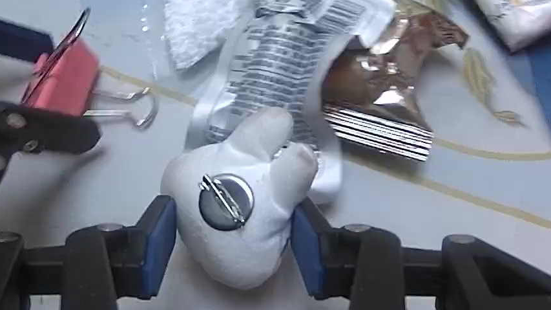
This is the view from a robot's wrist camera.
**Question:** In a photo editor, should I drag the brown wrapper left or right to bring it horizontally closer to the silver pouch?
**Answer:** left

**Question:** To get the brown wrapper out of the picture by the shortest sideways route, do I slide it left or right?
**Answer:** right

**Question:** A tray lid slides in from the camera's right side. Which is hidden first: the clip or the silver pouch?
**Answer:** the silver pouch

